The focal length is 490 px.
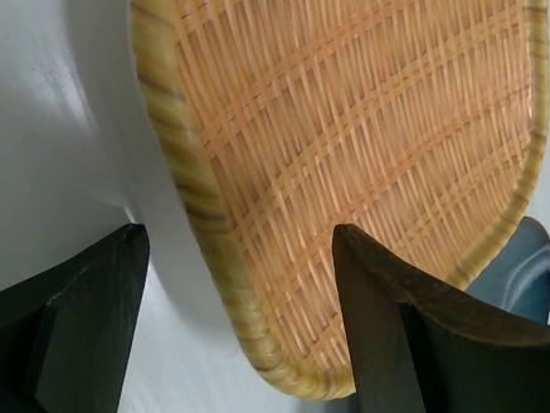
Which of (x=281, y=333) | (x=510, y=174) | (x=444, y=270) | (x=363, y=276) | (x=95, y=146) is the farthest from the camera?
(x=510, y=174)

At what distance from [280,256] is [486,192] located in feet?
0.421

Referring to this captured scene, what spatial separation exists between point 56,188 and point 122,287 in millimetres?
35

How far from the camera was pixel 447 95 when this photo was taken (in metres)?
0.220

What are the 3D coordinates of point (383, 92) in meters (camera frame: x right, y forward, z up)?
(0.043, 0.196, 0.046)

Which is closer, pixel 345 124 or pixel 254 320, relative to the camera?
pixel 254 320

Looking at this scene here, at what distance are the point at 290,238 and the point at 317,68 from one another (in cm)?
5.9

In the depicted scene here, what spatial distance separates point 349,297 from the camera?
0.406 feet

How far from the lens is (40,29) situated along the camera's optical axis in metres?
0.118

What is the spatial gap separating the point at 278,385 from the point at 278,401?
2.78 inches

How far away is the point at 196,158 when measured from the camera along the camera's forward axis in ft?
0.414

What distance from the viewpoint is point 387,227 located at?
0.686ft

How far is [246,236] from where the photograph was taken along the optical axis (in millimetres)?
151

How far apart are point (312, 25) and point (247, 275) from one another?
8.4cm

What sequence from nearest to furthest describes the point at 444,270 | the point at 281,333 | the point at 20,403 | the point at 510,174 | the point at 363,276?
the point at 20,403
the point at 363,276
the point at 281,333
the point at 444,270
the point at 510,174

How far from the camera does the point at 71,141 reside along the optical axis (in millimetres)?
132

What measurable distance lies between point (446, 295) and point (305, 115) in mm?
94

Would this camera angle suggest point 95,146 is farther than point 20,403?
Yes

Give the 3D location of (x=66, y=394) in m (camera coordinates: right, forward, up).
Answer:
(-0.037, 0.087, -0.033)

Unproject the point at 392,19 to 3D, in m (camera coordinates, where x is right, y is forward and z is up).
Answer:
(0.045, 0.188, 0.072)

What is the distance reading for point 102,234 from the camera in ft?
0.480

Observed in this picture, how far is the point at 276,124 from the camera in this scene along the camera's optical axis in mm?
159
